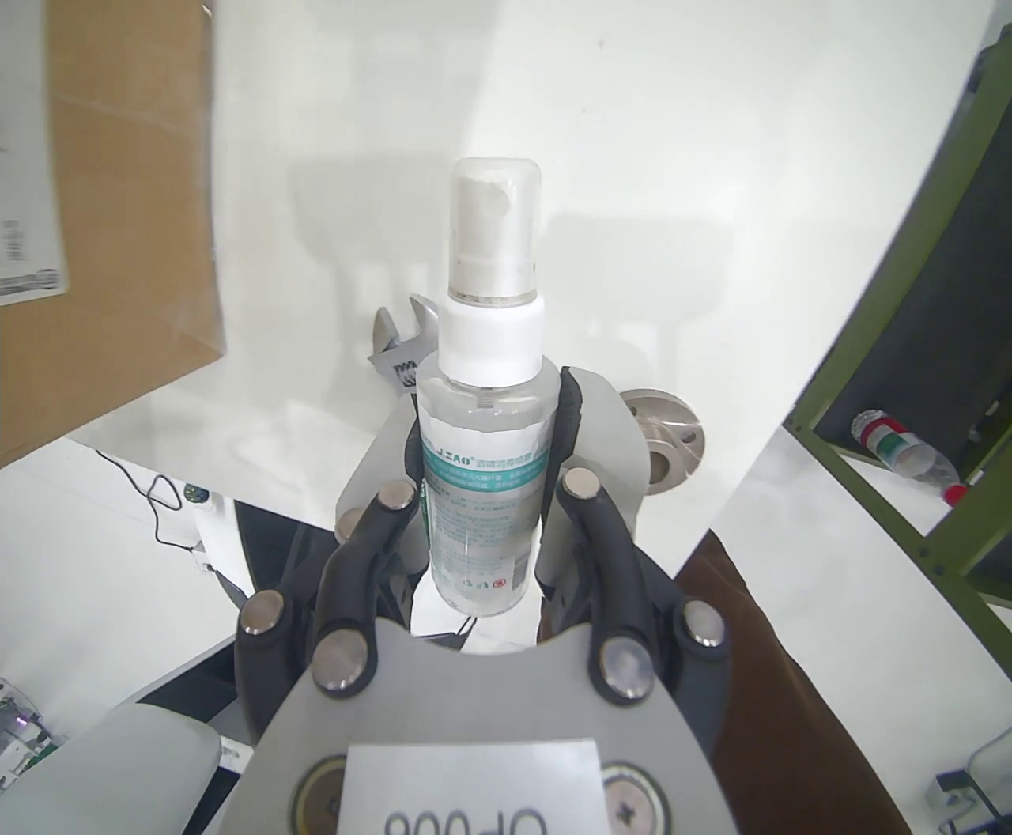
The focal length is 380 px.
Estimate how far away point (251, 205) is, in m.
0.169
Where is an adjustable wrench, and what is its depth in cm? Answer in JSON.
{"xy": [403, 340], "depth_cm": 18.3}
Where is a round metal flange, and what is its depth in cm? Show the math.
Pixel: (668, 446)
Edges: (655, 390), (681, 483)
Size in the image = √((681 - 655)² + (483 - 390)²) = 97 px
Real size ≈ 4.5 cm
Depth = focal length × real size / size in the image = 380 × 4.5 / 97 = 17.6 cm
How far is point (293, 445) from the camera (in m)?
0.229
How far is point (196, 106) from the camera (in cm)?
14.8
